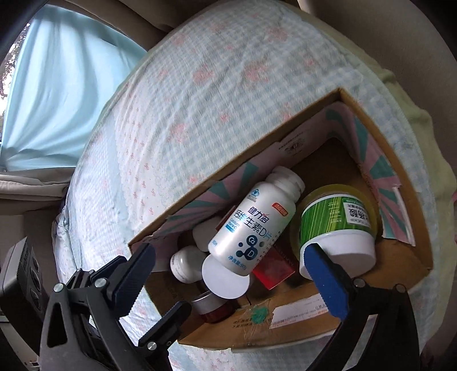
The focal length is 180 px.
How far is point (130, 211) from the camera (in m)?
0.383
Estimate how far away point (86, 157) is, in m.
0.567
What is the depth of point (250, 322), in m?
0.169
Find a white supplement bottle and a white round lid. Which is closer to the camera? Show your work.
White supplement bottle: at (262, 215), depth ≈ 14.6 cm
White round lid: at (226, 284), depth ≈ 20.4 cm
Comparison: 14.6 < 20.4
Closer to the camera: white supplement bottle
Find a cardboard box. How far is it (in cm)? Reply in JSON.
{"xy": [248, 327], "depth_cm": 16.0}
